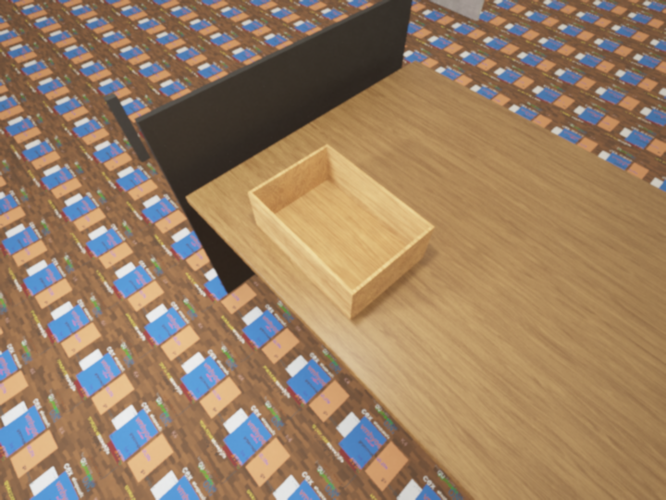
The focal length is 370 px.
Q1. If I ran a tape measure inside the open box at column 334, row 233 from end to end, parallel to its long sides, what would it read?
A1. 0.381 meters

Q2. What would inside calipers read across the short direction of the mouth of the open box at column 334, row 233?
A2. 0.260 meters

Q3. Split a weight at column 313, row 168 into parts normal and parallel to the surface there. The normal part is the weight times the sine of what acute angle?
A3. 0°

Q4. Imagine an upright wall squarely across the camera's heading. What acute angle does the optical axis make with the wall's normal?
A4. 57°

